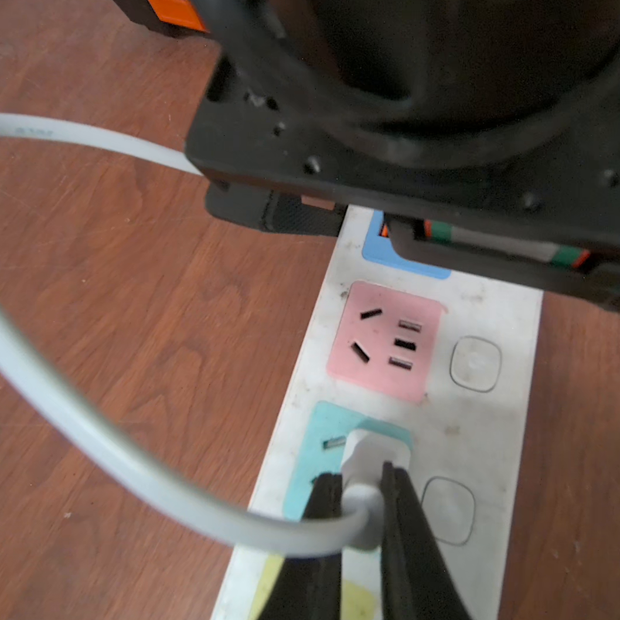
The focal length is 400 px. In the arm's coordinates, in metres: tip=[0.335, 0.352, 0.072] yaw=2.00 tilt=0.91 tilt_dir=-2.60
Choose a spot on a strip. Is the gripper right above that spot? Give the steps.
Strip: at (496, 316)
Spot straight below the gripper: (371, 498)
Offset right in the image: about 0.039 m
Offset up in the image: about 0.052 m
Image right, in the arm's axes = (cos(yaw), sin(yaw)) = (cos(2.00), sin(2.00)) = (-0.416, 0.909)
Image up, in the arm's axes = (-sin(yaw), cos(yaw)) = (-0.909, -0.416)
Move = offset right * image right + offset up * image up = 0.039 * (-0.416, 0.909) + 0.052 * (-0.909, -0.416) = (-0.063, 0.014) m
Target = tip + move = (0.335, 0.352) + (-0.063, 0.014) = (0.272, 0.366) m
Length of the move = sqrt((-0.063)^2 + 0.014^2) = 0.065 m
Lined up (within 0.02 m)? 0.065 >= 0.02, so no
